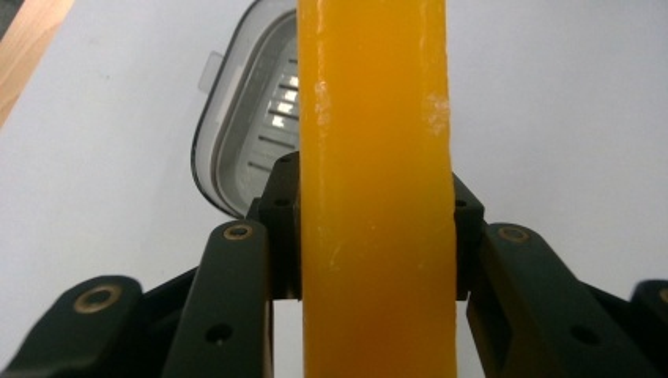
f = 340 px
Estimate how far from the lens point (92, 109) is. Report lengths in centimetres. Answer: The camera is 24.2 centimetres from point (92, 109).
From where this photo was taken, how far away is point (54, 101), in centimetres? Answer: Approximately 24.5 centimetres.
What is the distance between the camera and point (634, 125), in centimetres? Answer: Roughly 20.8 centimetres from the viewpoint.
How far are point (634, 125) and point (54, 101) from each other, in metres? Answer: roughly 0.388 metres
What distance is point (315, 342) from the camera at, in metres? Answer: 0.074 metres, roughly.
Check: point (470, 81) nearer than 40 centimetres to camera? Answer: yes
